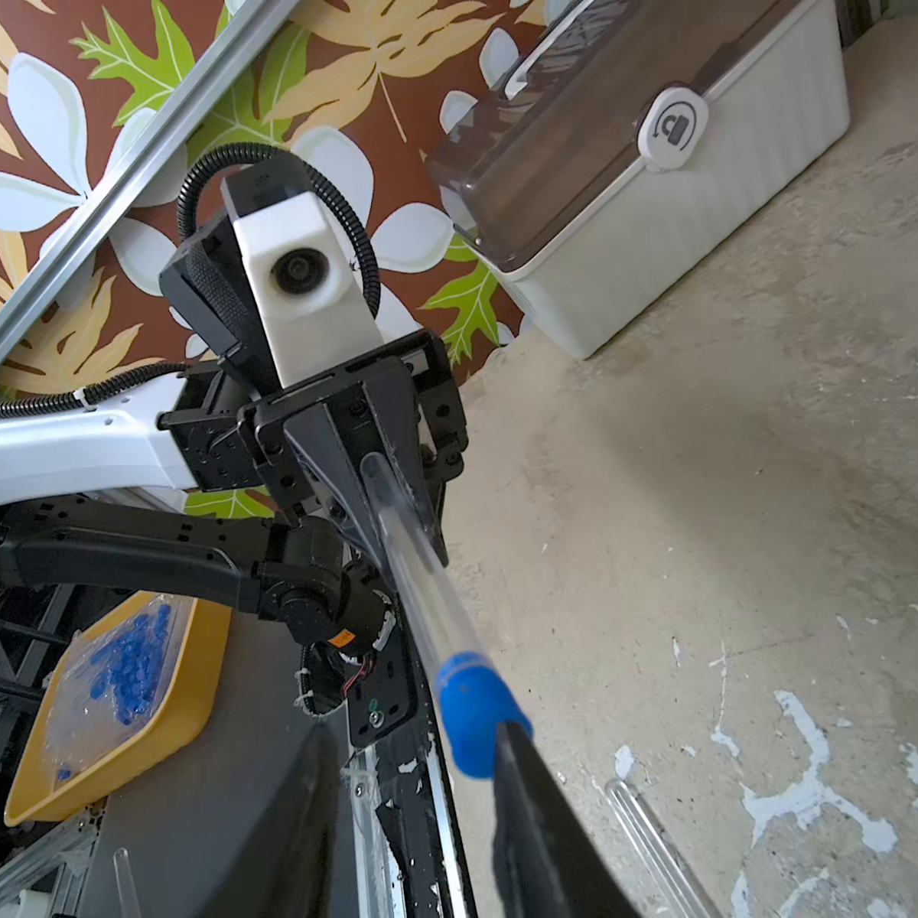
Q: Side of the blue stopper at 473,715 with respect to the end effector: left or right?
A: In this image, the blue stopper at 473,715 sits on the gripper's right.
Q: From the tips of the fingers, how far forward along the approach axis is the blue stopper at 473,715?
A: The approach-axis offset between the TCP and the blue stopper at 473,715 is 5 millimeters.
